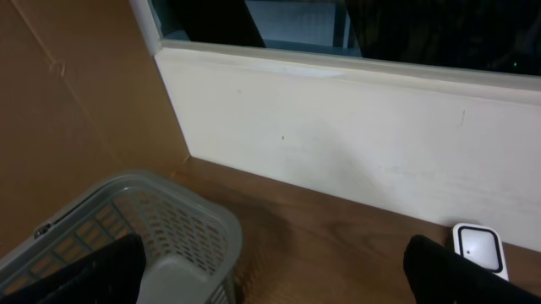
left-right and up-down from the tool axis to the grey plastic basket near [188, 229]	left: 154 millimeters / down: 277 millimeters
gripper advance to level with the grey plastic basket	319 millimeters
